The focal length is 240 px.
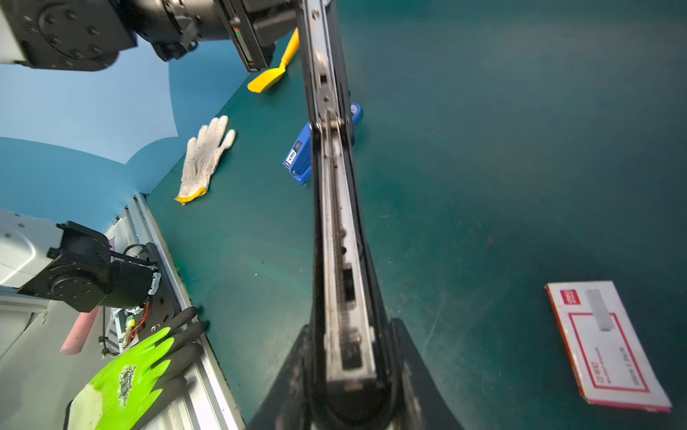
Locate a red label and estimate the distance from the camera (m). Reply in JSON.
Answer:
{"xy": [570, 297], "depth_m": 0.183}

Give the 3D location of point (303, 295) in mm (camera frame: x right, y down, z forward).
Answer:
(-50, 111, 291)

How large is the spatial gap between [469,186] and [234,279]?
33.3 cm

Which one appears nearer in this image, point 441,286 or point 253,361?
point 441,286

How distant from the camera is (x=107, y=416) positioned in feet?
1.020

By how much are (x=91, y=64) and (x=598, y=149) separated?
478 mm

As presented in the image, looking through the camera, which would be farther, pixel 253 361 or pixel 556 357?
pixel 253 361

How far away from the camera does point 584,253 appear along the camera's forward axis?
199 millimetres

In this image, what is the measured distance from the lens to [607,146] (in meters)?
0.225

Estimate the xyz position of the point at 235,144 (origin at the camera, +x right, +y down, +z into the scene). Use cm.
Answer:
(-23.8, -10.8, 52.2)

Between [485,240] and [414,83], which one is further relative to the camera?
[414,83]

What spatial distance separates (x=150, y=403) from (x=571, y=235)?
474 millimetres

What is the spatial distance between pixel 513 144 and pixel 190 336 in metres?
0.449

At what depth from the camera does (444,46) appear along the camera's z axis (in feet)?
1.245

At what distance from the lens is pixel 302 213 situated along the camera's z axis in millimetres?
350

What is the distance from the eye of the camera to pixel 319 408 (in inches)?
2.64

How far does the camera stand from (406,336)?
0.083m

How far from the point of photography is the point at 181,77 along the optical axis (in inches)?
23.14
